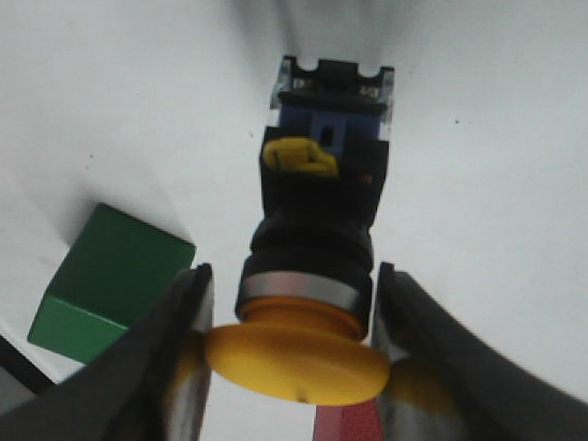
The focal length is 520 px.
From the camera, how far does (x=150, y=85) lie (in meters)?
0.181

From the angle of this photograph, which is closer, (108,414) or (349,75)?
(108,414)

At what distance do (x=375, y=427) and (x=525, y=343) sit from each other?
0.082m

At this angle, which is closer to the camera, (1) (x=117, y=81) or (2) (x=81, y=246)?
(1) (x=117, y=81)

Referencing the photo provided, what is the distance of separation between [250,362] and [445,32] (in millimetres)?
107

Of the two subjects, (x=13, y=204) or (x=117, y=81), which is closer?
(x=117, y=81)

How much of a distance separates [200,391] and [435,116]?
0.110 m

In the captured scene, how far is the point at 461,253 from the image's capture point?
216 mm

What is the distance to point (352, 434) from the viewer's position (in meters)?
0.257

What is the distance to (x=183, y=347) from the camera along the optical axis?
0.093 m

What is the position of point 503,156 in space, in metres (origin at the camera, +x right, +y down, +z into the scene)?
(0.071, -0.021, 0.176)

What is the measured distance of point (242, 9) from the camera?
0.153 metres

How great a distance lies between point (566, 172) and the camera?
0.177 m

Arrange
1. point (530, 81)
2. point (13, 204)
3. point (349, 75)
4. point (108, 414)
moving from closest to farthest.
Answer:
point (108, 414) → point (349, 75) → point (530, 81) → point (13, 204)

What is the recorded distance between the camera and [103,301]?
211 mm

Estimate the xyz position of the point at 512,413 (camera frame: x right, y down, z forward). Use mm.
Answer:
(26, 23, 64)

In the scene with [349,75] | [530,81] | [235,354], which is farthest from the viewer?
[530,81]

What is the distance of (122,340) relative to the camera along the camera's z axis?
0.087 m

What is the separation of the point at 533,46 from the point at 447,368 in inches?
4.27

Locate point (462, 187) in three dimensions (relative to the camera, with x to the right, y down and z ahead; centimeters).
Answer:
(6.1, -1.2, 19.0)

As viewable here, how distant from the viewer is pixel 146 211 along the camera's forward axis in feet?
0.760

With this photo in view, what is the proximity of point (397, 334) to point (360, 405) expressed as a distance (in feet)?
0.586

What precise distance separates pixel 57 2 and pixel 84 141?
0.190 ft
